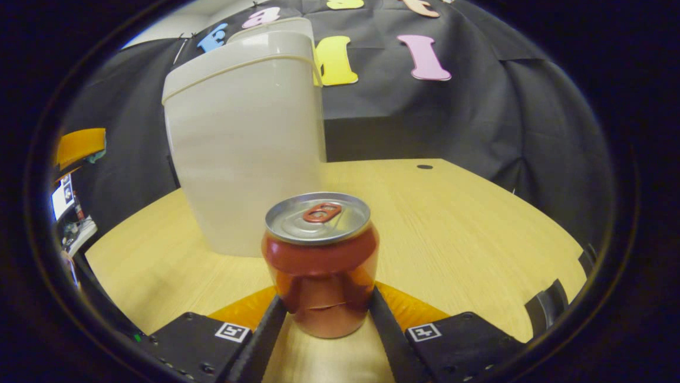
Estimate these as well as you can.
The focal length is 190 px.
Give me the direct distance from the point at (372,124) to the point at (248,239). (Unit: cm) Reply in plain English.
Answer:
distance from the point at (372,124) to the point at (248,239) is roughly 66.0 centimetres
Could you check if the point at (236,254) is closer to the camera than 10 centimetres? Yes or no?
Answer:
no
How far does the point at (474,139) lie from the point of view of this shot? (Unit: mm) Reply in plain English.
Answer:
The point at (474,139) appears at a camera distance of 621 millimetres.
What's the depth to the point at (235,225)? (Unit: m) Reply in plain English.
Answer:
In this image, the depth of the point at (235,225) is roughly 0.196 metres.
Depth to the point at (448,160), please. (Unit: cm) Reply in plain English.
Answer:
Along the camera's viewing axis, the point at (448,160) is 70.2 centimetres out.
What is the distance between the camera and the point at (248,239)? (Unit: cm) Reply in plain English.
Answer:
In camera coordinates, the point at (248,239) has a depth of 20.3 centimetres.
